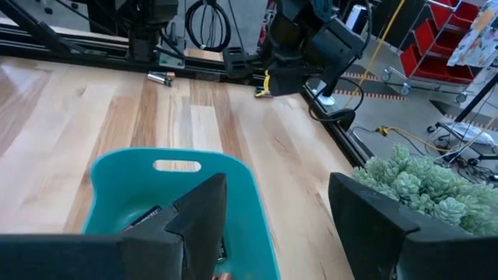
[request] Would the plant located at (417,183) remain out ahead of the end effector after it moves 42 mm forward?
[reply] yes
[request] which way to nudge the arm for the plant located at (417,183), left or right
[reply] right
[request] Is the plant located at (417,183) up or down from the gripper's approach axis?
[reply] down
